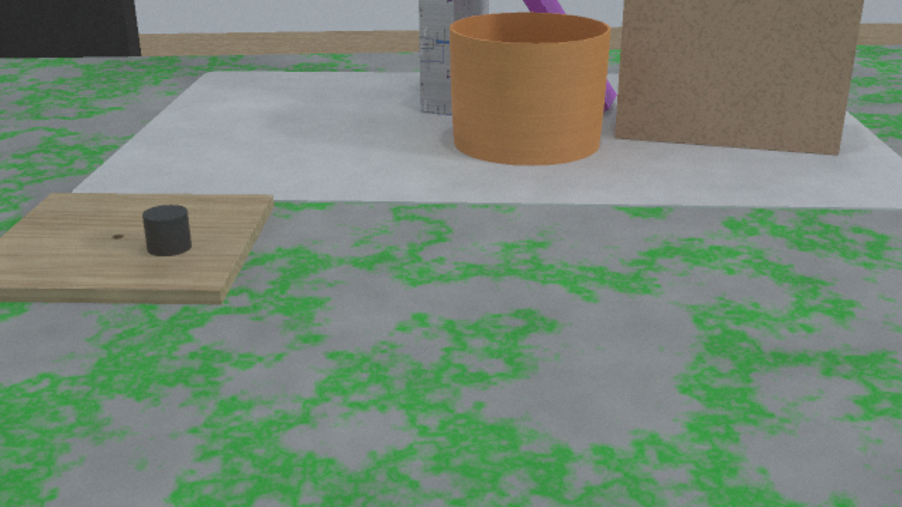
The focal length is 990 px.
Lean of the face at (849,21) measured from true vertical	0 degrees
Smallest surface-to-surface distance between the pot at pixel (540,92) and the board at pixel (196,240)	166 mm
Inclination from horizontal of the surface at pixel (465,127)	87 degrees
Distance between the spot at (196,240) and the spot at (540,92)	269 mm
